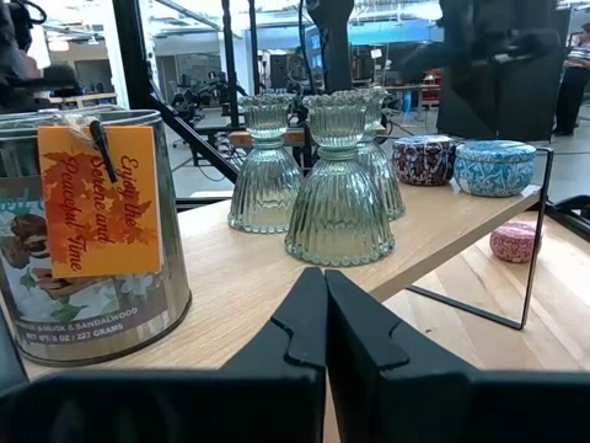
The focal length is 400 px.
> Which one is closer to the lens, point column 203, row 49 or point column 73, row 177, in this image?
Point column 73, row 177.
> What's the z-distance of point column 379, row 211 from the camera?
24.5 centimetres.
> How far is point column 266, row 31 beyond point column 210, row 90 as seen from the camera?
75.7 centimetres.
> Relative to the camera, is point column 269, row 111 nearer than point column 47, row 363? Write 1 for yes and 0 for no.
0
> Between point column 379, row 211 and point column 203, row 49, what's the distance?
332.4 centimetres.
